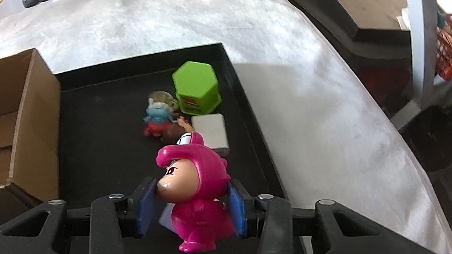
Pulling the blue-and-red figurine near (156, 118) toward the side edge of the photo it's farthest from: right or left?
right
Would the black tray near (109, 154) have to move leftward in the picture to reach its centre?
no
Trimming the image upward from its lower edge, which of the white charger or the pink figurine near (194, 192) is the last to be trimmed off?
the white charger
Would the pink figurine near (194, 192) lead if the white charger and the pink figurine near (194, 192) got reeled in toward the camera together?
yes
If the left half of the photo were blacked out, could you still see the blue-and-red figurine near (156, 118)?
no
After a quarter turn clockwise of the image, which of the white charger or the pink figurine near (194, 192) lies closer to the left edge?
the pink figurine
